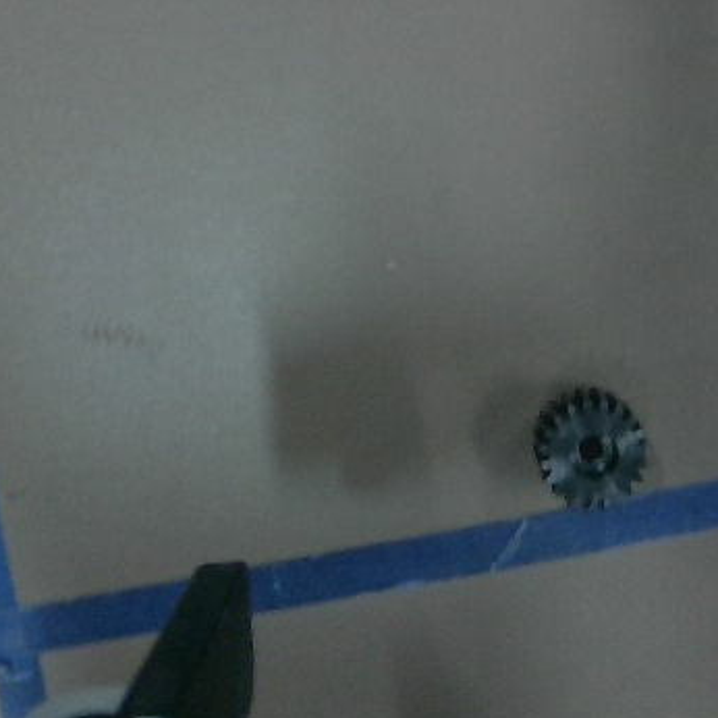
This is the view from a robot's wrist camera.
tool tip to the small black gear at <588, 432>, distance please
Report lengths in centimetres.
3.7
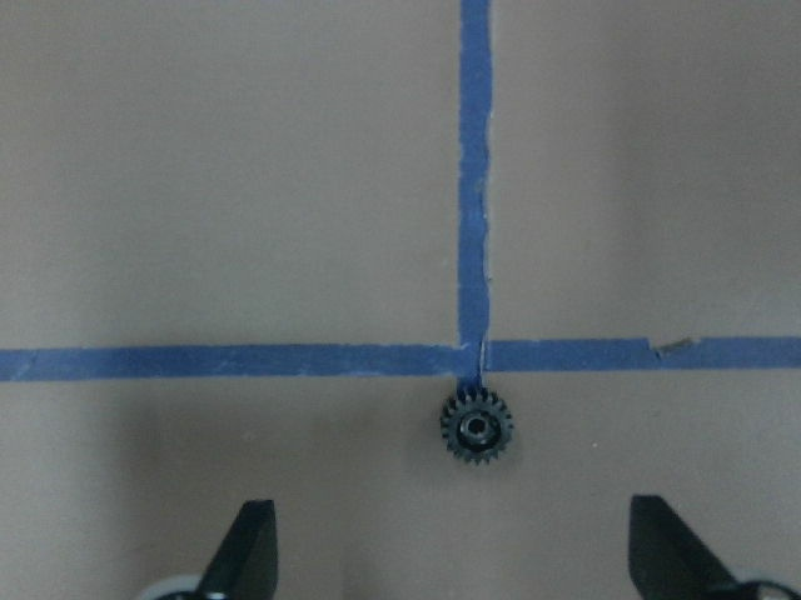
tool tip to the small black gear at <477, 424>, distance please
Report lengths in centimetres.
2.9
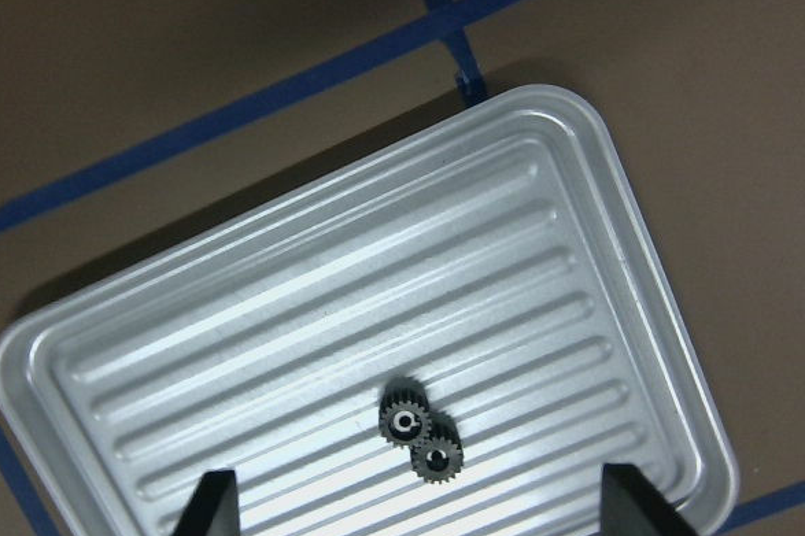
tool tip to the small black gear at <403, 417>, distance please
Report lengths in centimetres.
9.9
